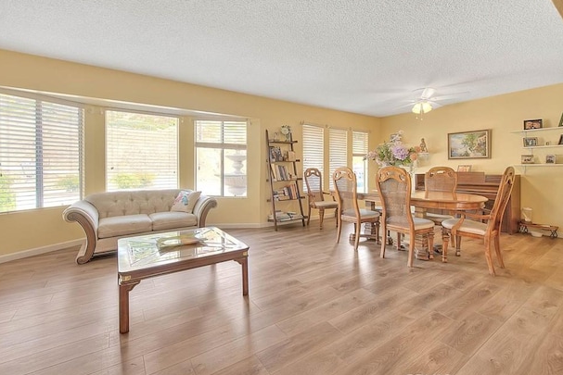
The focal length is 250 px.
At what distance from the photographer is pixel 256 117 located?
495 centimetres

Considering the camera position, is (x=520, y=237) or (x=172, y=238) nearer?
(x=172, y=238)

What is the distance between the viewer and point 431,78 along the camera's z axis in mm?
3900

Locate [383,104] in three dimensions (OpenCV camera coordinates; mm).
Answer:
(2213, -1811, 5472)

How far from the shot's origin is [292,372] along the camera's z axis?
4.52ft

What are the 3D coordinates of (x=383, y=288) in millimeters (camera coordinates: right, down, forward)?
(964, 957, 2362)

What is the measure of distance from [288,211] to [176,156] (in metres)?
2.49

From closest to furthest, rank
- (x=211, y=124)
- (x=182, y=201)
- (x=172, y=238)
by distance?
(x=172, y=238) → (x=182, y=201) → (x=211, y=124)

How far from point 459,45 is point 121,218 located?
15.8ft

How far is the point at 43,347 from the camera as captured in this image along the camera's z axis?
62.1 inches

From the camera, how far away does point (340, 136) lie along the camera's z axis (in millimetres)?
6280

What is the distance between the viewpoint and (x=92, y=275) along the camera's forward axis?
8.82 feet

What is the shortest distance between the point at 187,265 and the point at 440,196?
3028 mm

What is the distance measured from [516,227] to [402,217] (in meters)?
3.04

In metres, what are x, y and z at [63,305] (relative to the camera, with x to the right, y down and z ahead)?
(-1.82, 0.99, 2.08)

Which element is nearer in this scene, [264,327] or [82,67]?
[264,327]

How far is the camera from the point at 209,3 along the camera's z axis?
2220 millimetres

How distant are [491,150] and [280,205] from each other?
4.26 metres

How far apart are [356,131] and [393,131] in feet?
3.27

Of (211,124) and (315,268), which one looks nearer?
(315,268)

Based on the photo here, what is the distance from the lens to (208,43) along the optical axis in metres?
2.89

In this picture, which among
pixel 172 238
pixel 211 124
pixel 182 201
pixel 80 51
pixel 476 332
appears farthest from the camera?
pixel 211 124

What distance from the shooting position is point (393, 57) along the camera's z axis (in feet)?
10.6
